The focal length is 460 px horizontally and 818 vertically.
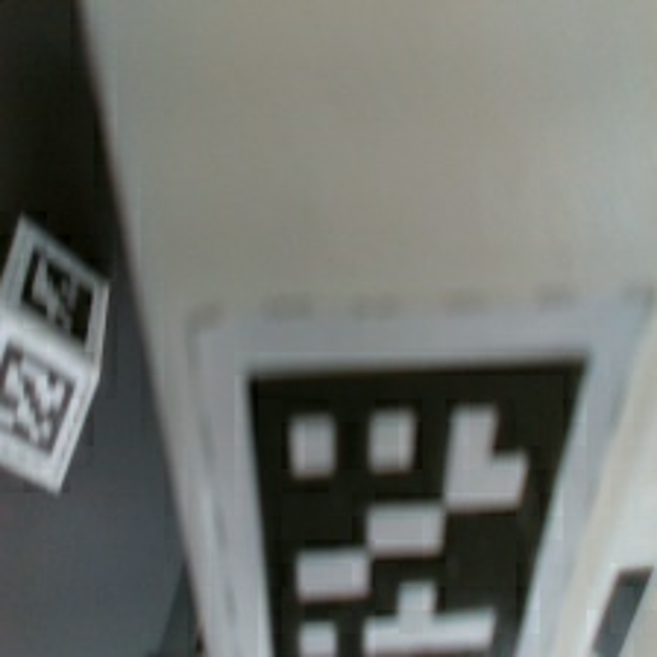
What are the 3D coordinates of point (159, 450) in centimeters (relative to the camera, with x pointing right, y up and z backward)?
(-7.6, -3.2, -20.5)

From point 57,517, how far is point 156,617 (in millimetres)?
59

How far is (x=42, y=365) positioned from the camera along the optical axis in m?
0.14

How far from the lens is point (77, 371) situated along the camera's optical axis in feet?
0.49

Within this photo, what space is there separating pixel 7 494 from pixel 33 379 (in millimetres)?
67

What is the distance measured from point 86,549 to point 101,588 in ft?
0.05

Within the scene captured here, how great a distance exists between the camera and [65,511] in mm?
201

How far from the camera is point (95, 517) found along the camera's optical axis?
207 millimetres

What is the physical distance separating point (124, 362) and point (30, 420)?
4.0 cm

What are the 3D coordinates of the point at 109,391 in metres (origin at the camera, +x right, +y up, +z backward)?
(-0.091, -0.016, -0.189)

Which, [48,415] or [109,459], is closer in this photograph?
[48,415]

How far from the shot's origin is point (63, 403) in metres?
0.15

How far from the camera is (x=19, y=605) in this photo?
0.21m

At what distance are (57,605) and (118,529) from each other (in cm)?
3.8

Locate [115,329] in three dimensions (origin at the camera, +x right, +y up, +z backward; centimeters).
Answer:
(-8.5, -0.1, -18.1)

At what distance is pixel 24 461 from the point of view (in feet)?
0.50

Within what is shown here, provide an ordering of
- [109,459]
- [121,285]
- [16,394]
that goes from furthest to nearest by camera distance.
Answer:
[109,459]
[121,285]
[16,394]

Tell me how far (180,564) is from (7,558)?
7.3 centimetres

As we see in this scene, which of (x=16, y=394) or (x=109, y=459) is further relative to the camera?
(x=109, y=459)

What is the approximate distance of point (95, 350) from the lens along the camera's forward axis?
6.09 inches

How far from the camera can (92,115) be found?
0.506 ft

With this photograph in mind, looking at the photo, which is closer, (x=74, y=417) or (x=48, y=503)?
(x=74, y=417)

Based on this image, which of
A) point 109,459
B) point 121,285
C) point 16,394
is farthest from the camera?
point 109,459
